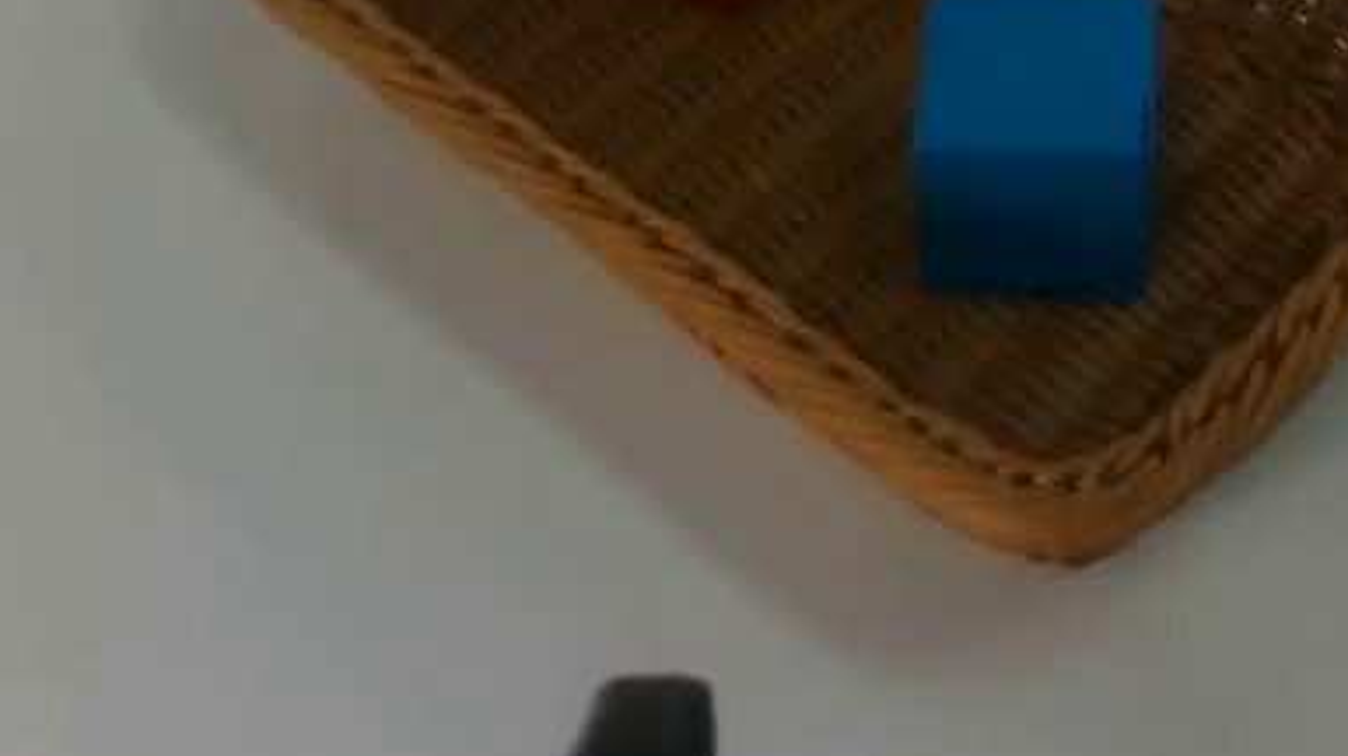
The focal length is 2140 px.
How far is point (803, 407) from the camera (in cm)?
41.5
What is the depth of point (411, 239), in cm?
52.1
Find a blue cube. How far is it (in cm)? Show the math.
Pixel: (1041, 71)
Edges: (915, 141), (1153, 141)
Span in the image = 1153 − 915 = 238 px
Actual span ≈ 4.9 cm
Distance = focal length × actual span ÷ span in the image = 2140 × 4.9 ÷ 238 = 44.1 cm
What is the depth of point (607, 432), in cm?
48.0
